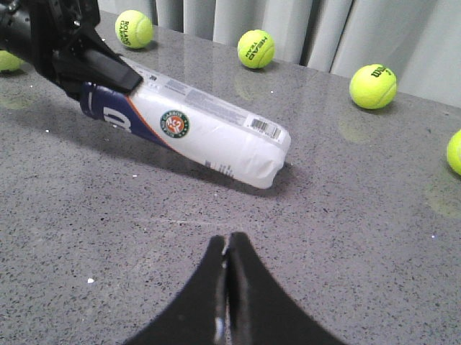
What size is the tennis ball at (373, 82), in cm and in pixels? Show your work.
Physical span ≈ 6.6 cm
Edge pixels: (373, 64), (373, 108)
Span in pixels = 108 − 64 = 44 px
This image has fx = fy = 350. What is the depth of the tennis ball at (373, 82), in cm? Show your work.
Distance = focal length × physical span / span in pixels = 350 × 6.6 / 44 = 52.5 cm
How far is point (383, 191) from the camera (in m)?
0.408
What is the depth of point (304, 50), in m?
0.692
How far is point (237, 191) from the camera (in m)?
0.387
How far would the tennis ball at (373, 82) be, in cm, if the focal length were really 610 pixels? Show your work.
Distance = focal length × physical span / span in pixels = 610 × 6.6 / 44 = 91.5 cm
